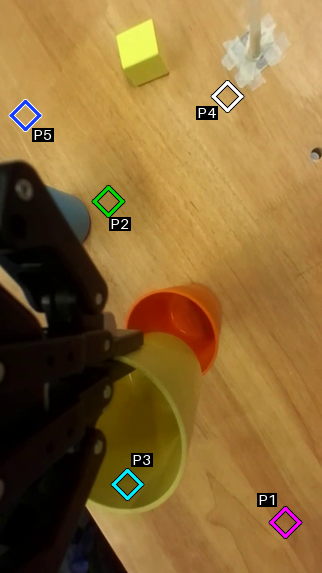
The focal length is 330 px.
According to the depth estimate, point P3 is 16.8 cm from the camera.
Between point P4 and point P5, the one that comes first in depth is point P4.
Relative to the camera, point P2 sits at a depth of 34.9 cm.
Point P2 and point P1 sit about 38.3 cm from each other.
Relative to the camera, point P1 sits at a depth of 34.4 cm.
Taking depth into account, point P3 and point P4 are 30.4 cm apart.
